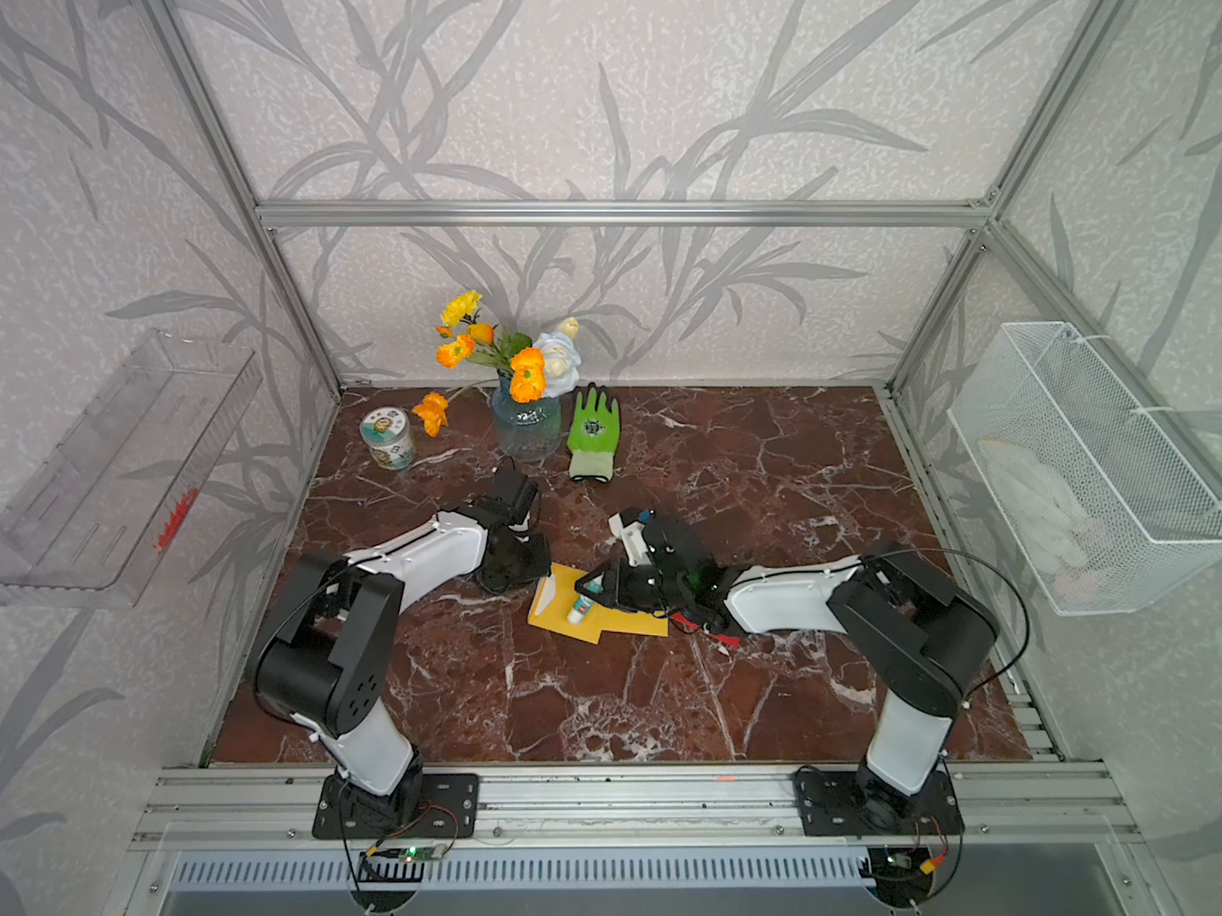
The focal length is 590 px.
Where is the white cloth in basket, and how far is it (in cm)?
(1047, 516), 77.6 cm
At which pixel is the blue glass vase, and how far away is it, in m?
(513, 419), 1.029 m
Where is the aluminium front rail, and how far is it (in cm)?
(179, 808), 76.6 cm
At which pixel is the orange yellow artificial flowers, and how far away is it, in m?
(547, 366), 0.797 m
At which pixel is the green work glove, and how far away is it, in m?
(593, 438), 1.135 m
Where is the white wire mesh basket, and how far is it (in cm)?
(1093, 519), 77.7 cm
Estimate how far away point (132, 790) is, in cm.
73.7
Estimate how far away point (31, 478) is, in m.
0.597
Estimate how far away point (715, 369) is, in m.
1.250
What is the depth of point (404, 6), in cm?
76.4
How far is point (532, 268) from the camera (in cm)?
106.9
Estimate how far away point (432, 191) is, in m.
0.954
